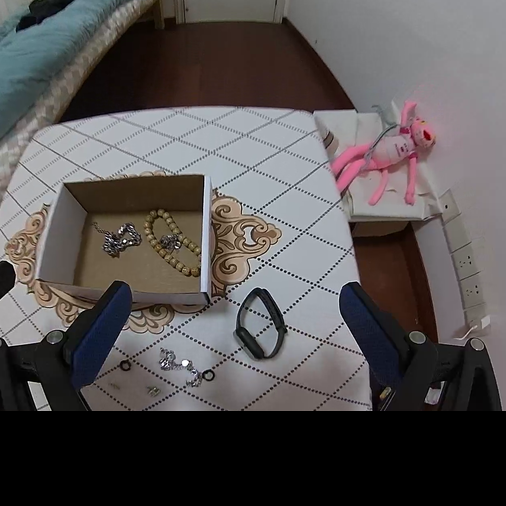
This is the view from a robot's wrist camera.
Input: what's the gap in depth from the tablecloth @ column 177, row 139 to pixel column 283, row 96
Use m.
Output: 0.810 m
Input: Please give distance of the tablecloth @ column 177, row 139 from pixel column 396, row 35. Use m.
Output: 0.867 m
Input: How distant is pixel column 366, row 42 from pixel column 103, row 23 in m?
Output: 1.081 m
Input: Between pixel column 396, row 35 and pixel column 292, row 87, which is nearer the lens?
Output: pixel column 396, row 35
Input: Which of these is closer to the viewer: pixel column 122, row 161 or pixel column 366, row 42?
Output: pixel column 122, row 161
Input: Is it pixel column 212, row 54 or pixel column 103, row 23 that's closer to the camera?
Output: pixel column 103, row 23
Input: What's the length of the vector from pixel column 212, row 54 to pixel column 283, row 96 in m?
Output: 0.607 m
